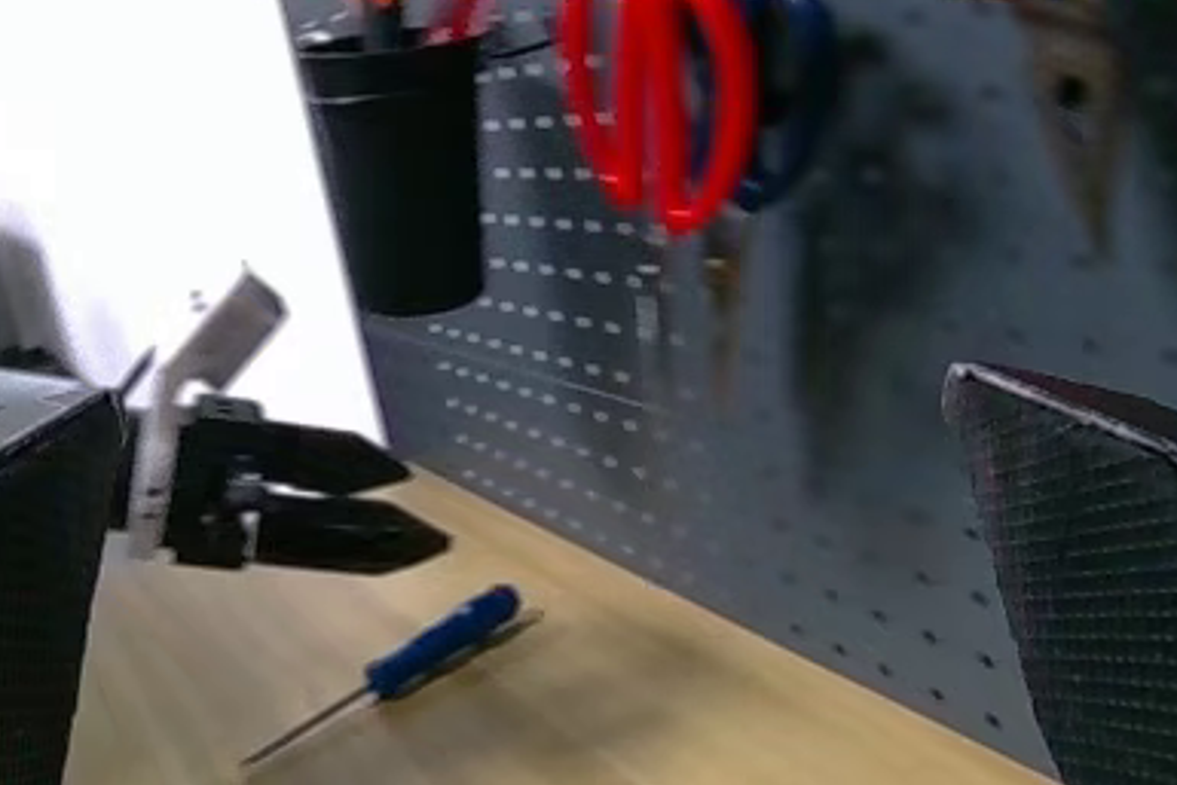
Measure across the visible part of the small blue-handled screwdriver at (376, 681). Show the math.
Physical size: about 14.8 cm
Endpoints: (247, 754), (522, 600)
Size in pixels = sqrt((522 - 247)^2 + (754 - 600)^2) = 315 px
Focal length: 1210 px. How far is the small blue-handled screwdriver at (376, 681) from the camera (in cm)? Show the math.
Distance = focal length * physical size / size in pixels = 1210 * 14.8 / 315 = 56.9 cm
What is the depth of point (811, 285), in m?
0.416
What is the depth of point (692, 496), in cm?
53.4
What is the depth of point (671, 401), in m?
0.523
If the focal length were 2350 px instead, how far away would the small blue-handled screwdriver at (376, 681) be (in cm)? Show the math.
Distance = focal length * physical size / size in pixels = 2350 * 14.8 / 315 = 110.4 cm
